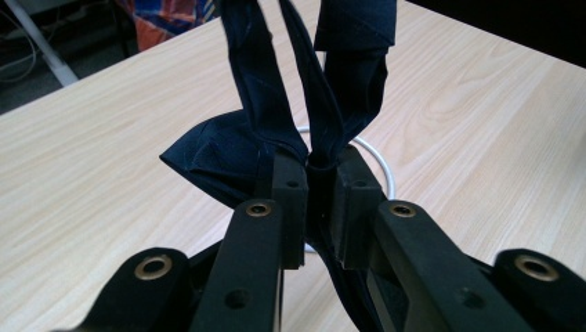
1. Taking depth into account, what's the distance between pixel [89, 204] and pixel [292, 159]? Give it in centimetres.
25.2cm
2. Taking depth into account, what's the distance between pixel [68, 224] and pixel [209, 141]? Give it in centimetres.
21.6cm
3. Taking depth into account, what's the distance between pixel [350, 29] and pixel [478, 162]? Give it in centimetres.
26.5cm
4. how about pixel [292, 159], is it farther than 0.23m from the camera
no
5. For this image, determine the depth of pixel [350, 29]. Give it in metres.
0.093m
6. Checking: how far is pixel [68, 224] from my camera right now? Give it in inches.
10.1in
